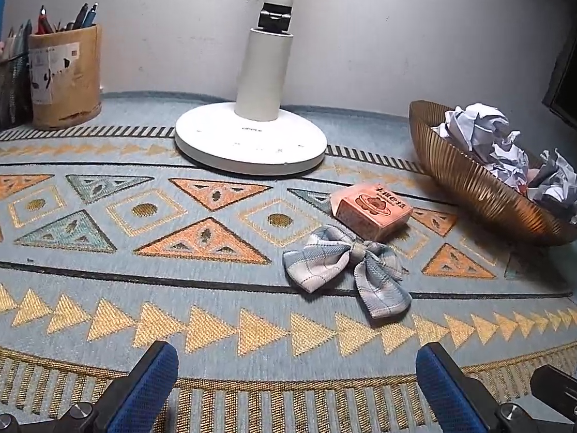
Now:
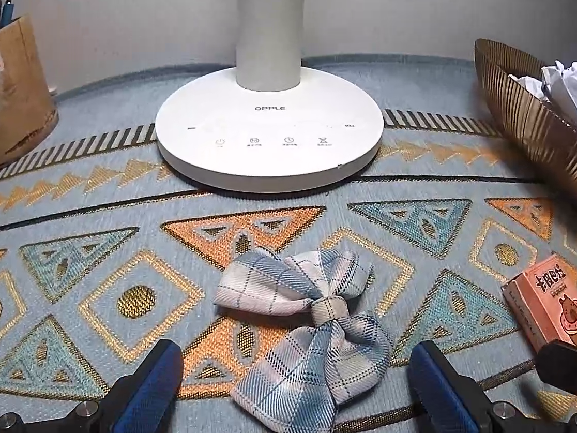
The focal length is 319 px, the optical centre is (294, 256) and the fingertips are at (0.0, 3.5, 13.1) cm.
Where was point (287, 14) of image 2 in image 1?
[275, 69]
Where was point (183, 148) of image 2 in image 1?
[192, 140]
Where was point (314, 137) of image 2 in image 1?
[275, 148]
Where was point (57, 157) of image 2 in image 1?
[99, 132]
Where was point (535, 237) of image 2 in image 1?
[431, 231]
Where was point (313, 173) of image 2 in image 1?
[268, 164]
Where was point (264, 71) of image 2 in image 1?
[253, 106]
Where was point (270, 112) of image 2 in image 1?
[251, 131]
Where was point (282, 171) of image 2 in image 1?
[249, 161]
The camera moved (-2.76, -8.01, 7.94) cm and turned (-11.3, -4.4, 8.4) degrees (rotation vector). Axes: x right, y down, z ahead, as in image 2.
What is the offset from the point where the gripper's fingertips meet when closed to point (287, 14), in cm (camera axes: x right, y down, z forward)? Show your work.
Same point in image 1: (275, 69)
Lens distortion: too large to triangulate
Depth ≈ 16.6 cm
Right of the camera ≈ -0.4 cm
Down from the camera ≈ -16.0 cm
From the fingertips = (right, down, depth) - fingertips = (-0.4, -16.0, 16.6) - (0.0, 3.5, 13.1) = (-0.4, -19.5, 3.5) cm
Between the fingers? no
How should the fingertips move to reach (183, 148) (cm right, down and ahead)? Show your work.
Same point in image 1: (192, 140)
Lens distortion: too large to triangulate
Depth ≈ 16.7 cm
Right of the camera ≈ -6.3 cm
Down from the camera ≈ -6.2 cm
From the fingertips = (right, down, depth) - fingertips = (-6.3, -6.2, 16.7) - (0.0, 3.5, 13.1) = (-6.3, -9.7, 3.6) cm
Between the fingers? no
